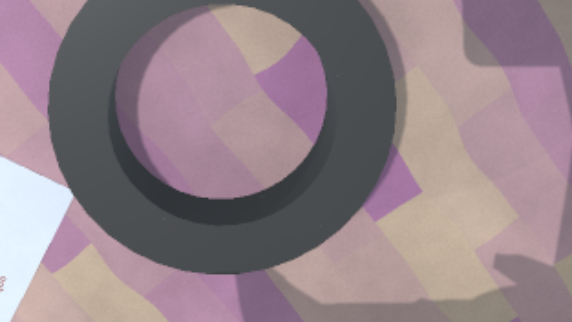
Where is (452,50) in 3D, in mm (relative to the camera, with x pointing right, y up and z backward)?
(58, 39, -282)

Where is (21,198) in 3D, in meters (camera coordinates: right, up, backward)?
(-0.100, -0.014, -0.285)

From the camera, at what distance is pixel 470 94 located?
0.288m

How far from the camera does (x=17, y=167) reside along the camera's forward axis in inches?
11.05

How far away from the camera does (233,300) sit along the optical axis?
309 mm

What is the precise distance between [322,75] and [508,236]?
3.92 inches

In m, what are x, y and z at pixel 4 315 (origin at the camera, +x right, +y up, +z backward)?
(-0.113, -0.062, -0.301)

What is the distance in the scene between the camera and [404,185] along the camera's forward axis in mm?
299

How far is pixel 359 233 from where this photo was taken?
11.96 inches

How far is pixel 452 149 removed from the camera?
0.968ft

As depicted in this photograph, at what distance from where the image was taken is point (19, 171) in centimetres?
28.1

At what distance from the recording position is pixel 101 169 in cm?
25.9

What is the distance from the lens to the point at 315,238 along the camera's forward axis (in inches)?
10.86
